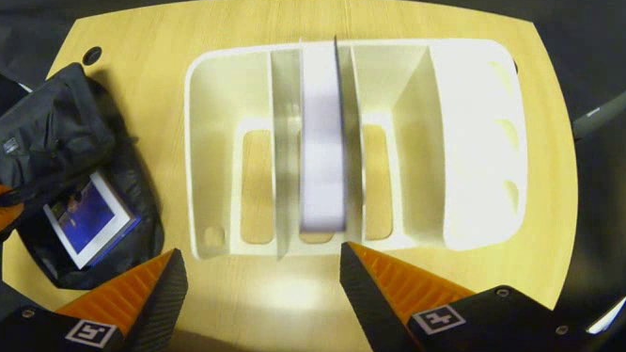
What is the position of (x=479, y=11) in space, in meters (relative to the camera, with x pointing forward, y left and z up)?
(0.451, -0.362, 0.338)

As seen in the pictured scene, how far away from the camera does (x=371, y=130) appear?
0.422 m

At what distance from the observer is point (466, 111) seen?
0.264 m

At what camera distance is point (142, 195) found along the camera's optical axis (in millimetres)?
394

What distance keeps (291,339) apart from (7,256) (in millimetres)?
624

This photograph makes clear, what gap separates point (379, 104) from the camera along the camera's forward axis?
15.27 inches

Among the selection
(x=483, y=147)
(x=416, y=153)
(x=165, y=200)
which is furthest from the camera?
(x=165, y=200)

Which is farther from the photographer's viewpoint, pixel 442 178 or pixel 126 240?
pixel 126 240

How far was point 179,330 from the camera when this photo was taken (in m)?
0.382

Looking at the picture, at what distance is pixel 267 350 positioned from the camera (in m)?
0.378

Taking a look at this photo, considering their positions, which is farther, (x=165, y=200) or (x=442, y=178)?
(x=165, y=200)

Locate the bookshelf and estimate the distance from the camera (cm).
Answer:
(472, 140), 26.8 cm

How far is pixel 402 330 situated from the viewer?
8.2 cm

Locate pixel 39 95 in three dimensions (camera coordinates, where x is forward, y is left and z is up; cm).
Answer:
(33.0, 45.2, 13.5)

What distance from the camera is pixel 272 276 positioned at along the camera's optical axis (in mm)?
393

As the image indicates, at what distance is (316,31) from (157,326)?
19.65 inches

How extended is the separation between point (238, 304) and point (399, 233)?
0.805 feet

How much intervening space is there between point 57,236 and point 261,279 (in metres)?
0.349
